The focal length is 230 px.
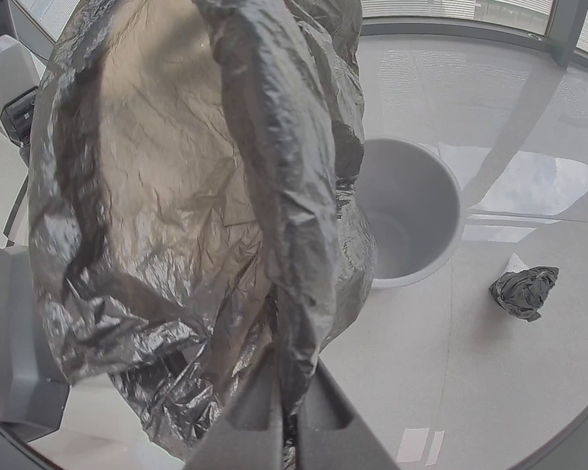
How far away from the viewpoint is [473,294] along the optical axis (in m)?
0.401

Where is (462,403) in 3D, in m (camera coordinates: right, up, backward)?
(0.322, -0.323, -0.313)

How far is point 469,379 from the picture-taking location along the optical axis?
0.334 m

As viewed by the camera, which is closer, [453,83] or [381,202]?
[381,202]

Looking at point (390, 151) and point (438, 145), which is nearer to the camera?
point (390, 151)

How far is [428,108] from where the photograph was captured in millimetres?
589

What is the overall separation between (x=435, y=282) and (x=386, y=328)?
145 millimetres

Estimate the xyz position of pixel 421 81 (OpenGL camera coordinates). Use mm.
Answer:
(449, 524, -630)

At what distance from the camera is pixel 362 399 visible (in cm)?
36.9

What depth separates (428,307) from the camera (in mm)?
420

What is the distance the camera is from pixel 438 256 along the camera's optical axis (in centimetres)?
25.6

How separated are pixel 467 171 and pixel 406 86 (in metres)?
0.377

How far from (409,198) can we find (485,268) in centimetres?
25.6

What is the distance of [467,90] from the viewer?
569 millimetres

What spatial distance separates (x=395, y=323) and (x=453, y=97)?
714 millimetres

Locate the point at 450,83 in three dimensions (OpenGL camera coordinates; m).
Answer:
(0.549, 0.516, -0.596)

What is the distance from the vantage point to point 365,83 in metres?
0.688

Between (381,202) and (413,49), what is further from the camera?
(413,49)

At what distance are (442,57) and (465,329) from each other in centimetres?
94.4

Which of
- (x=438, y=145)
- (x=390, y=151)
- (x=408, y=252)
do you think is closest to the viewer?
(x=390, y=151)

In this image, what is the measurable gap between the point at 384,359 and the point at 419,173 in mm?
342

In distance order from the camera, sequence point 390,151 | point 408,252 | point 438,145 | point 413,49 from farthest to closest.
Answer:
point 413,49 > point 438,145 > point 408,252 > point 390,151

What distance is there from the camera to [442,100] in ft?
1.918
